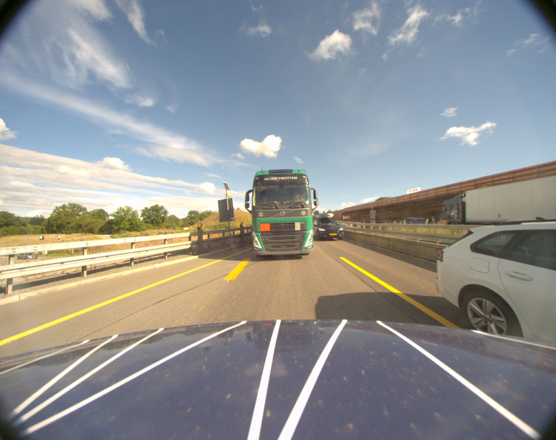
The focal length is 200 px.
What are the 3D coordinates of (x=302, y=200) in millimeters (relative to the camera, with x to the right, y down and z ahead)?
(1101, -1018, 9222)

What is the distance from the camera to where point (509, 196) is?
15091 mm

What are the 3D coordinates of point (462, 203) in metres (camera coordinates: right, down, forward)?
(17.86, -1.77, 19.05)

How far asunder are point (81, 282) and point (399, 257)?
36.9 ft

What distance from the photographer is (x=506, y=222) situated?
15313 mm

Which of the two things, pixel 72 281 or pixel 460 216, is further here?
pixel 460 216

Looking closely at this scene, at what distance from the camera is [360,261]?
24.6ft

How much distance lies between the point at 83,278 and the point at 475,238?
30.6ft

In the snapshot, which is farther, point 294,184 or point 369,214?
point 369,214

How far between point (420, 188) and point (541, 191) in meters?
19.6

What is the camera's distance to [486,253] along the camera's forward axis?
2.58 meters

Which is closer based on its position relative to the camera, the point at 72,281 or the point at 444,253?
the point at 444,253

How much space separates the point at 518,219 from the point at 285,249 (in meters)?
19.1

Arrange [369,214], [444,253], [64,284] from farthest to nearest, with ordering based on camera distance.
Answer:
[369,214], [64,284], [444,253]

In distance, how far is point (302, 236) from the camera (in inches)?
312

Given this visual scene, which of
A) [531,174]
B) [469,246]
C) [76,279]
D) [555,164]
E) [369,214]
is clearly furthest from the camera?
[369,214]

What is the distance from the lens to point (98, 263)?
597 cm

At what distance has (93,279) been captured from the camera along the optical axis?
610 cm

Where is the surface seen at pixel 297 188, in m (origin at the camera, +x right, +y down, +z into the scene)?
(0.74, -1.36, 8.02)

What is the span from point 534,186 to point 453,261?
1888cm

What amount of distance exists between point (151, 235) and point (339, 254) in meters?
84.5

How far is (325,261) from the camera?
772 cm

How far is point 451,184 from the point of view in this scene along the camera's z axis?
86.0 ft
